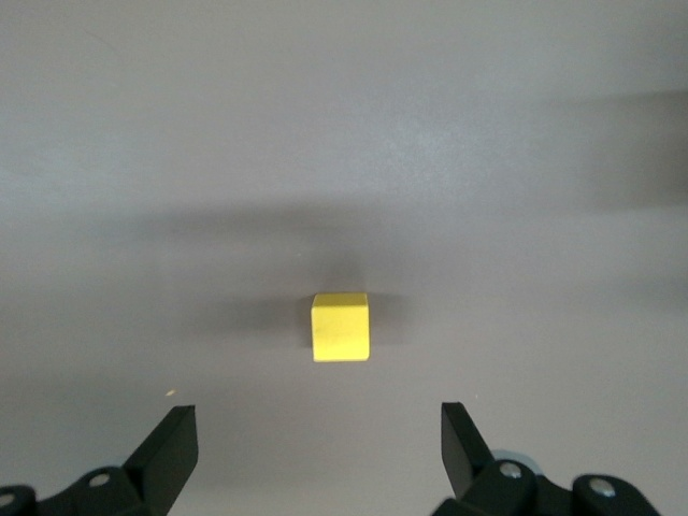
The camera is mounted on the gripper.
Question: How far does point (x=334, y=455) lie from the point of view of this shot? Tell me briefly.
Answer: Its depth is about 16.8 inches.

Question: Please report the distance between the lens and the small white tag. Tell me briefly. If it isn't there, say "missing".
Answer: missing

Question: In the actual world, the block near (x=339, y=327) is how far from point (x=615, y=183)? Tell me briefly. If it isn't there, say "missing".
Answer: They're about 11.1 inches apart.

